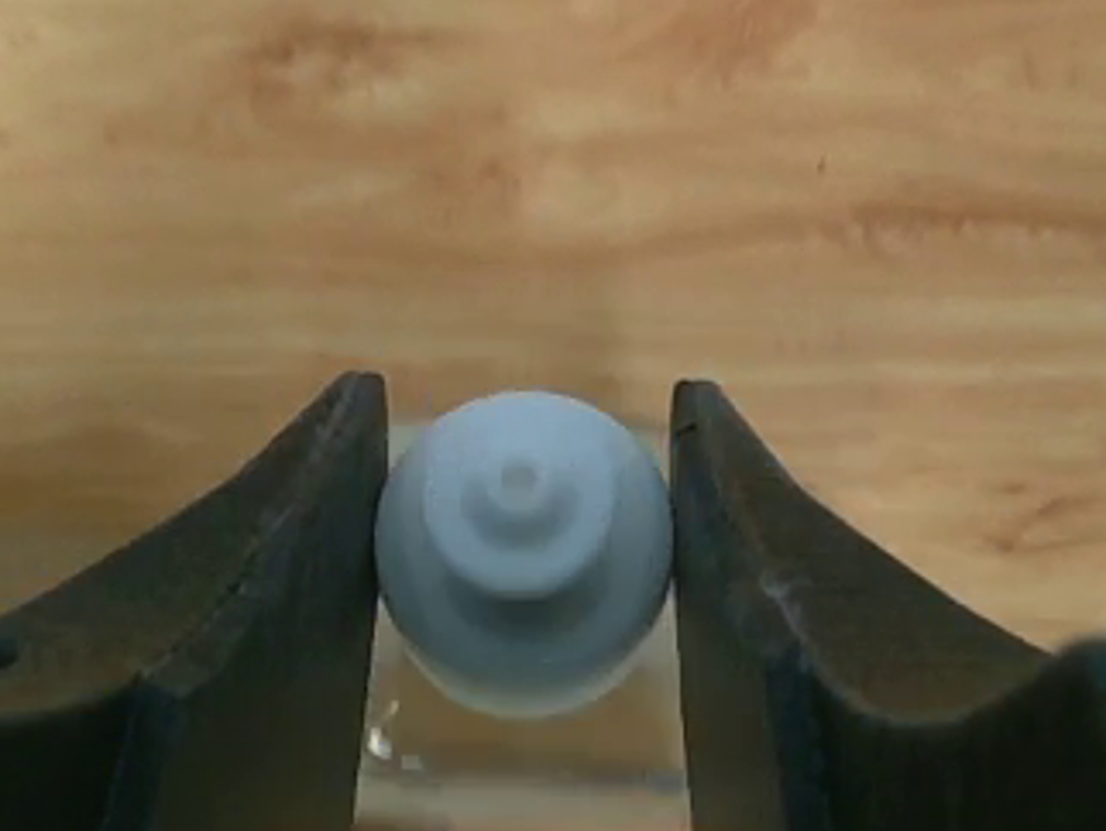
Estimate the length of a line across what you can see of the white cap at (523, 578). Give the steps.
Physical span: about 3.0 cm
Endpoints: (523, 393), (523, 712)
Apparent span = 712 - 393 = 319 px
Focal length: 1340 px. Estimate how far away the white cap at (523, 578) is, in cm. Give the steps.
Depth = focal length * physical span / apparent span = 1340 * 3.0 / 319 = 12.6 cm
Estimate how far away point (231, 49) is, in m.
0.359
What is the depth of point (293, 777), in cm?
9.8
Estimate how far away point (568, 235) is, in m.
0.358
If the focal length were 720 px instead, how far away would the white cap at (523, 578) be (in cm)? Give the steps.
Depth = focal length * physical span / apparent span = 720 * 3.0 / 319 = 6.8 cm
